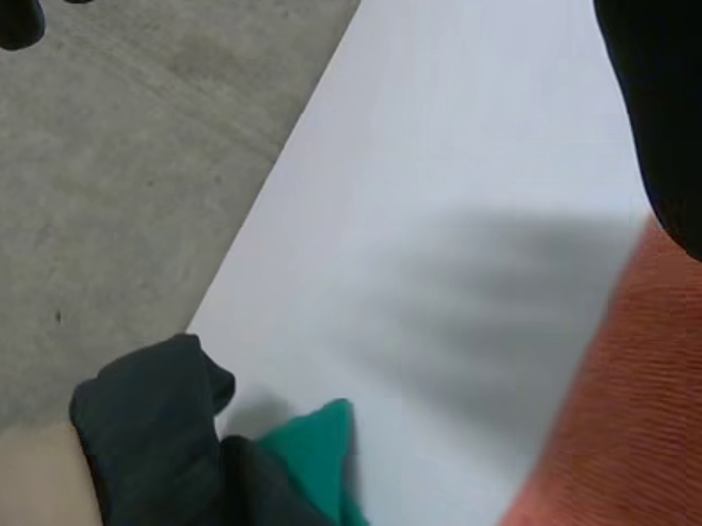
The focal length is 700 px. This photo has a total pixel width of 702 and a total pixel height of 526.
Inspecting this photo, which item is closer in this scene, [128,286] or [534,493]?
[534,493]

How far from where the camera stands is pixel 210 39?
1.877 feet

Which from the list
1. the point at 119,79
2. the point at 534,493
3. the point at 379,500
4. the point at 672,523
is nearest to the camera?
the point at 672,523

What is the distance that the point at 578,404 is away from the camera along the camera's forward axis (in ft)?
0.74

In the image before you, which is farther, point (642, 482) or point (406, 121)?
point (406, 121)

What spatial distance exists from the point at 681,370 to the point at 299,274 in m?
0.28

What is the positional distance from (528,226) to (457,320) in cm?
4.8

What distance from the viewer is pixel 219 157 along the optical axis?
588 millimetres

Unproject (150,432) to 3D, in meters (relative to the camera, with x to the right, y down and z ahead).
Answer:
(-0.073, 0.062, 0.254)

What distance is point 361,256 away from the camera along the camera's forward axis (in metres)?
0.39

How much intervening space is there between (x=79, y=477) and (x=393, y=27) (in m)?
0.40

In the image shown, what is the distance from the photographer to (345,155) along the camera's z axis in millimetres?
476

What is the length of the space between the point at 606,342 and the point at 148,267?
42.5 cm

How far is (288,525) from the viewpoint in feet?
0.79

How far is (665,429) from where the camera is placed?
198mm

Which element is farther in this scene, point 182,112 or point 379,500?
point 182,112

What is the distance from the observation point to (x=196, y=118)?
1.886ft

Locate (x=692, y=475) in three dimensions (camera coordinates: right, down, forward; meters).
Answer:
(0.085, 0.053, 0.187)

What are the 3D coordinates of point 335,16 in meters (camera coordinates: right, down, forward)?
(-0.015, -0.225, 0.621)

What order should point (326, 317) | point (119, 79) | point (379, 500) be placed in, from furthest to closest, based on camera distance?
point (119, 79), point (326, 317), point (379, 500)

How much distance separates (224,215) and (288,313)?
0.633 feet

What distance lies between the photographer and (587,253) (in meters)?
0.25

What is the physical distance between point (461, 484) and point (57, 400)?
407 mm
